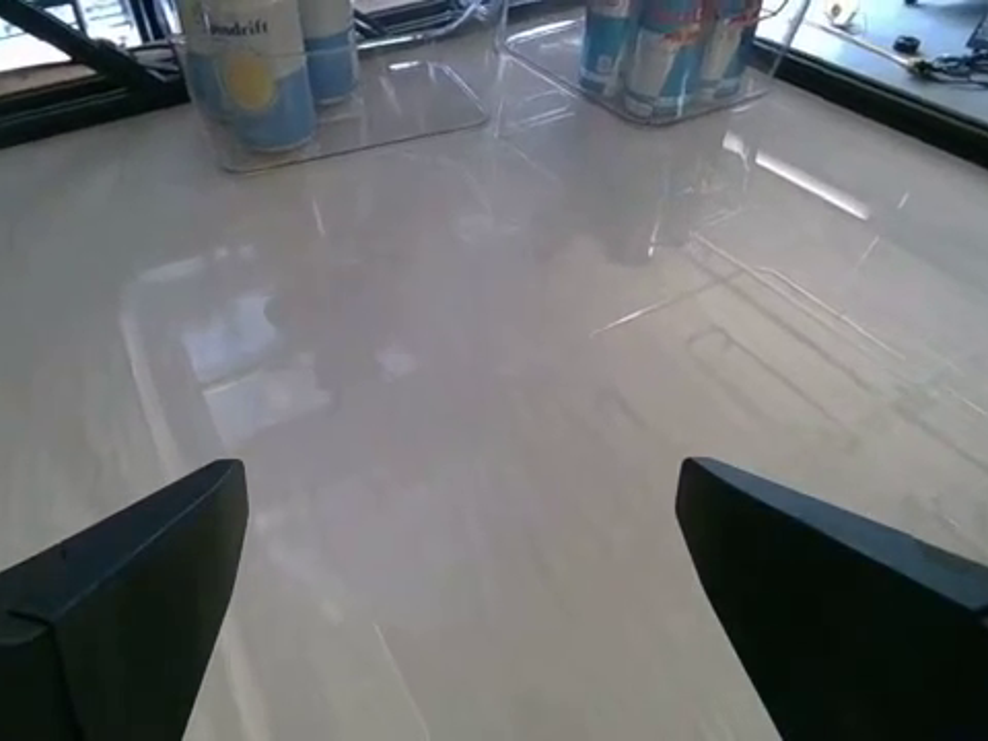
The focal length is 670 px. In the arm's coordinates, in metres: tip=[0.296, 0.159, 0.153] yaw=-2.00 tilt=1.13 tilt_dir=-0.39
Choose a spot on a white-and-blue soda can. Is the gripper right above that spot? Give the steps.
White-and-blue soda can: at (256, 33)
Going straight down, the gripper lands: below the picture
Offset right in the picture ≈ -0.119 m
Offset up in the picture ≈ 0.417 m
Picture right, in the arm's axes = (cos(yaw), sin(yaw)) = (cos(-2.00), sin(-2.00)) = (-0.416, -0.909)
Picture up, in the arm's axes = (-sin(yaw), cos(yaw)) = (0.909, -0.416)
Move = offset right × picture right + offset up × picture up = -0.119 × (-0.416, -0.909) + 0.417 × (0.909, -0.416) = (0.429, -0.065) m
New position = tip + move = (0.296, 0.159) + (0.429, -0.065) = (0.725, 0.094) m
Distance to move = √(0.429² + (-0.065)²) = 0.434 m
Lined up (within 0.02 m)? 0.434 ≥ 0.02, so no
